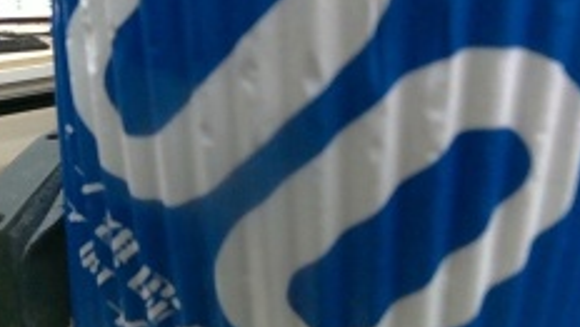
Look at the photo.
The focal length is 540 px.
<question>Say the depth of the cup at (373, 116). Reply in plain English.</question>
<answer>Roughly 4.7 cm from the viewpoint.</answer>
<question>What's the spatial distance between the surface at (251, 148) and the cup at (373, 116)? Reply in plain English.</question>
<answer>My estimate is 1.1 cm.</answer>
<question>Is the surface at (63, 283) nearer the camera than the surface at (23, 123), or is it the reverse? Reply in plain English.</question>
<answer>The surface at (63, 283) is the nearer one.</answer>
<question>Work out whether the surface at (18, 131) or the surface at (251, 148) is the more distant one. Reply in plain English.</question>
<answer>It would be the surface at (18, 131).</answer>
